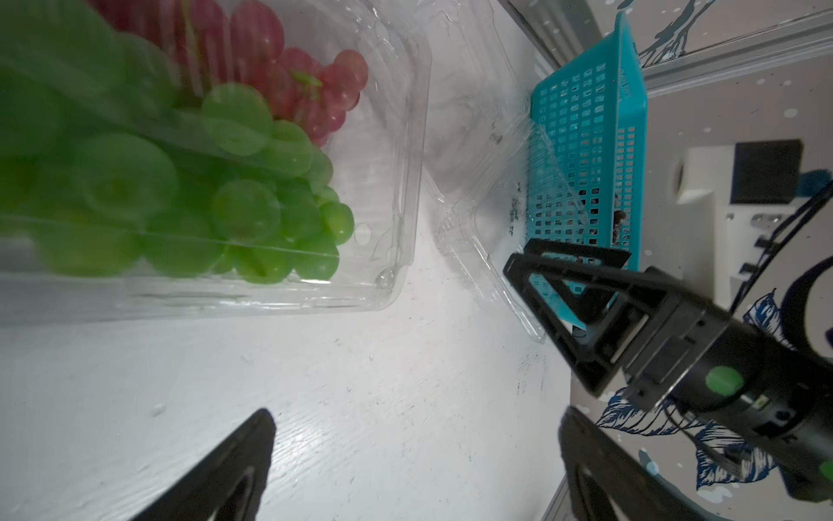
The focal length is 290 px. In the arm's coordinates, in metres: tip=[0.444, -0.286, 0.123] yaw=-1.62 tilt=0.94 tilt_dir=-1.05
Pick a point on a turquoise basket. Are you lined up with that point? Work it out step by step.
Turquoise basket: at (591, 100)
Spot straight below the gripper: (273, 348)
Error right in the picture ~ 0.313 m
Error up in the picture ~ 0.209 m
Picture right, in the arm's axes = (cos(yaw), sin(yaw)) = (cos(-1.62), sin(-1.62)) = (-0.049, -0.999)
Picture up, in the arm's axes = (-sin(yaw), cos(yaw)) = (0.999, -0.049)
Move = error right * picture right + error up * picture up = 0.313 * (-0.049, -0.999) + 0.209 * (0.999, -0.049) = (0.193, -0.323) m
New position = tip + move = (0.444, -0.286) + (0.193, -0.323) = (0.637, -0.609) m
Length of the move = sqrt(0.193**2 + (-0.323)**2) = 0.376 m
Lined up (within 0.02 m)? 0.376 >= 0.02, so no
